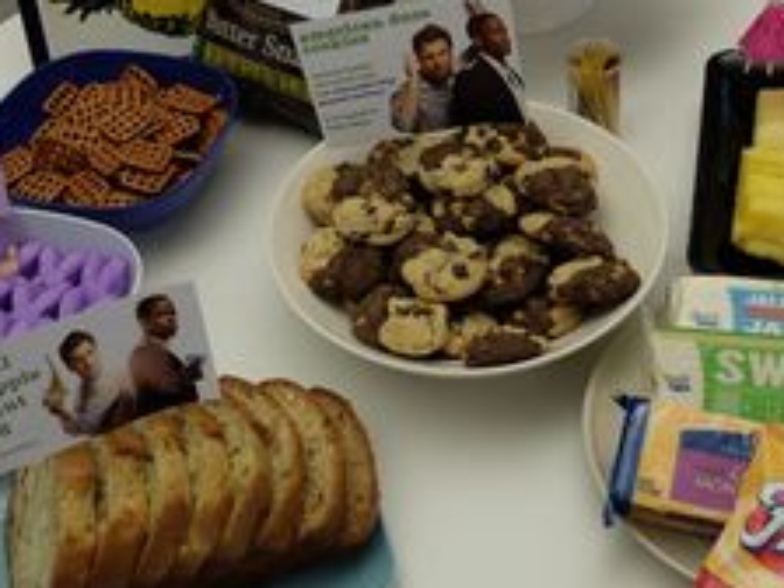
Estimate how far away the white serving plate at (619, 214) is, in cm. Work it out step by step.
Endpoints: (274, 284), (670, 206)
Real span ~ 32.4 cm
Span in the image = sqrt((670 - 274)**2 + (284 - 206)**2) = 404 px
Focal length ~ 1280 px
Distance = focal length * real span / span in the image = 1280 * 32.4 / 404 = 102.7 cm
